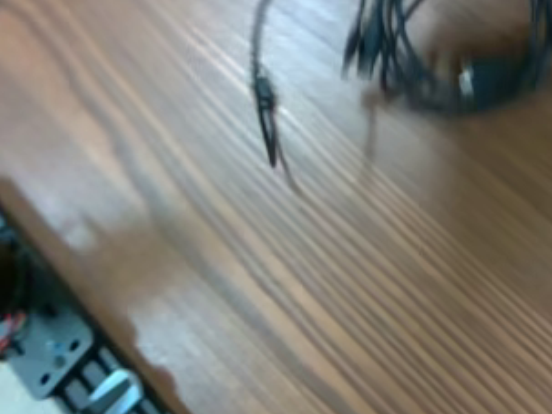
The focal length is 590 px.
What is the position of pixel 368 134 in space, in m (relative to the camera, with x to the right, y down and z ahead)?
(0.065, -0.051, 0.416)

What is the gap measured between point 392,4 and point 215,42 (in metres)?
0.139

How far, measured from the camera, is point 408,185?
40.0cm

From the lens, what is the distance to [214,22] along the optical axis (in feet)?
1.555

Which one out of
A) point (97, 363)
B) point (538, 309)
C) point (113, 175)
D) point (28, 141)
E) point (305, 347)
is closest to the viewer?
point (538, 309)

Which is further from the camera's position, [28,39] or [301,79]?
[28,39]

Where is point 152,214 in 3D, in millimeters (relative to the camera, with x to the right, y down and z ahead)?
(-95, 6, 461)

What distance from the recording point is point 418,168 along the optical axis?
0.400 meters

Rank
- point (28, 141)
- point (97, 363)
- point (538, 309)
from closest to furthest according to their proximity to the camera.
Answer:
point (538, 309) → point (97, 363) → point (28, 141)

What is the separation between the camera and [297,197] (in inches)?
16.71

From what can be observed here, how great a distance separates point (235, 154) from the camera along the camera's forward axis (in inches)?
17.58

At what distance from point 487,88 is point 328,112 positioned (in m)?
0.110

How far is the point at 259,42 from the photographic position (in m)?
0.457

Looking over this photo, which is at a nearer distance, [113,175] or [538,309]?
[538,309]

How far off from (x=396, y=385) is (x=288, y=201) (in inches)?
5.77

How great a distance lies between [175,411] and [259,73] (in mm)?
257

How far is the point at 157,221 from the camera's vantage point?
45.8cm

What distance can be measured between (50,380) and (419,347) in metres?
0.264

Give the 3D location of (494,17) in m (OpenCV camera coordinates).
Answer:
(0.149, -0.129, 0.403)

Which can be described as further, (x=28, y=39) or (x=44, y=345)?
(x=28, y=39)

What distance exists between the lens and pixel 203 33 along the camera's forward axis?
18.71 inches

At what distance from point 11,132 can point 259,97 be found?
23.0 cm

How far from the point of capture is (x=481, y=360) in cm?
36.5
